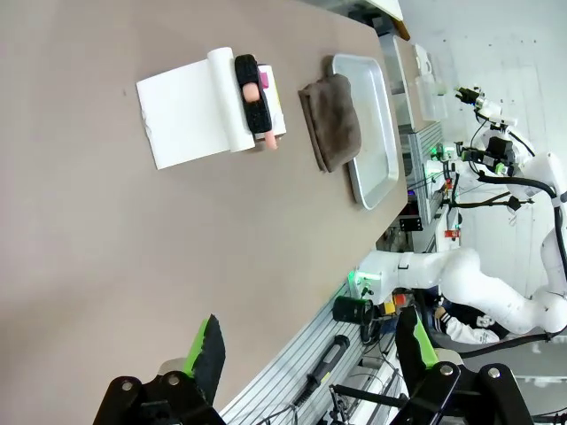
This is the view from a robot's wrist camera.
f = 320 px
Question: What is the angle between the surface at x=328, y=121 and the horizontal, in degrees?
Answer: Approximately 7 deg.

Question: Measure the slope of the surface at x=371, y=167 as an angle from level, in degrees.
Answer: Approximately 0 deg.

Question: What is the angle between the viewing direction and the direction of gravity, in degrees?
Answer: Approximately 52 deg.

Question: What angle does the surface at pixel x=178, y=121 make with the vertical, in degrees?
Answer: Approximately 35 deg.

